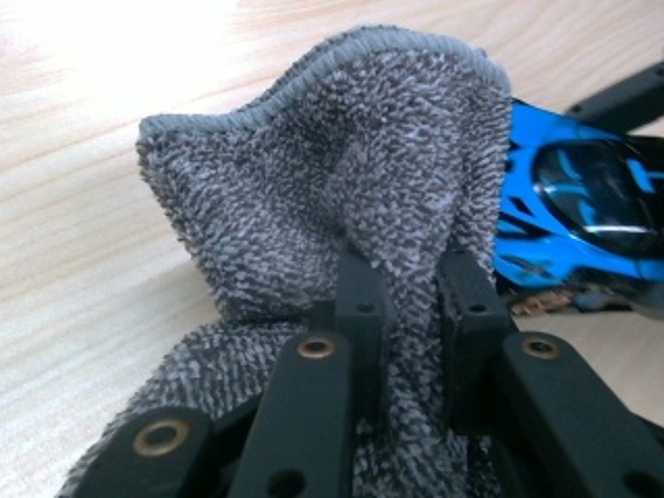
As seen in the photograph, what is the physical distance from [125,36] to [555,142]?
0.182m

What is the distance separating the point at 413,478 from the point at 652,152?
0.137m

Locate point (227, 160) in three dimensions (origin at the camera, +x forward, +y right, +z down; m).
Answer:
(0.104, -0.024, -0.020)

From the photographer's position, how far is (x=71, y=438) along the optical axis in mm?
127

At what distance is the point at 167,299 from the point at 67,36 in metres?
0.127

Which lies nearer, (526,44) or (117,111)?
(117,111)

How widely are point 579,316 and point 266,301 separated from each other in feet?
0.477

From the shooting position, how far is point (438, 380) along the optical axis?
3.32 inches

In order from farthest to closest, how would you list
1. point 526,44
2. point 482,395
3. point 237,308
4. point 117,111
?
point 526,44 > point 117,111 > point 237,308 > point 482,395

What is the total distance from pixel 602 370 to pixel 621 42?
0.856 ft

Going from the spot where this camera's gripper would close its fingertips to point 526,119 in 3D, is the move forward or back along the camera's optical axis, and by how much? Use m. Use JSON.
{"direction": "forward", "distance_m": 0.031}

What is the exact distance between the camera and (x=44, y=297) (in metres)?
0.143

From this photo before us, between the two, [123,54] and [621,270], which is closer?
[621,270]

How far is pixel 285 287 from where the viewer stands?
106 millimetres

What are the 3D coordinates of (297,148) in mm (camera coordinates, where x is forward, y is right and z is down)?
(105, -8, -23)

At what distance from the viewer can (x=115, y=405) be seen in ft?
0.436

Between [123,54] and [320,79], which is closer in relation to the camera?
[320,79]

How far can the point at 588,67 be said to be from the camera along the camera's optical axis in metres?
0.284

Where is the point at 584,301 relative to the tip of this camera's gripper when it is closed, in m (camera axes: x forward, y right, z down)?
(0.017, 0.059, 0.008)

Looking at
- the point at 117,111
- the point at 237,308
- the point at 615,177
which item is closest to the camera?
the point at 237,308

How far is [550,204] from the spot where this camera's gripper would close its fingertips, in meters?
0.056

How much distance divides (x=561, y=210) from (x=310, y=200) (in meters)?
0.076

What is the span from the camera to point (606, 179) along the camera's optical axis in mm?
135

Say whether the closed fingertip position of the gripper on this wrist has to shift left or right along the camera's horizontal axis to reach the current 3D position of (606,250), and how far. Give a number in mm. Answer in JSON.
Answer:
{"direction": "right", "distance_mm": 63}

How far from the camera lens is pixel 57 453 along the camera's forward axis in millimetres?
124

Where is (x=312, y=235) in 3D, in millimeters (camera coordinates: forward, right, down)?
(110, -5, -3)

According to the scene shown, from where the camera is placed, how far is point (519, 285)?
126 mm
